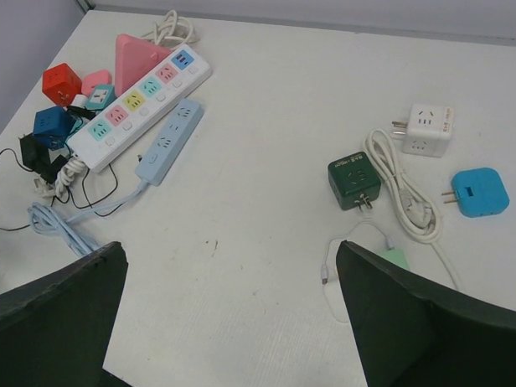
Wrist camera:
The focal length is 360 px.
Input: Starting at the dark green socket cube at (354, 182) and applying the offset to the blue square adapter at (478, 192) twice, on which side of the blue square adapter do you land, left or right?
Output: Right
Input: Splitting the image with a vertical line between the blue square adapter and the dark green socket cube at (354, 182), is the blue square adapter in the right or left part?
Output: Right
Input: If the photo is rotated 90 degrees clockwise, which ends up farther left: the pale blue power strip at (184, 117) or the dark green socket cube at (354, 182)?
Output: The dark green socket cube
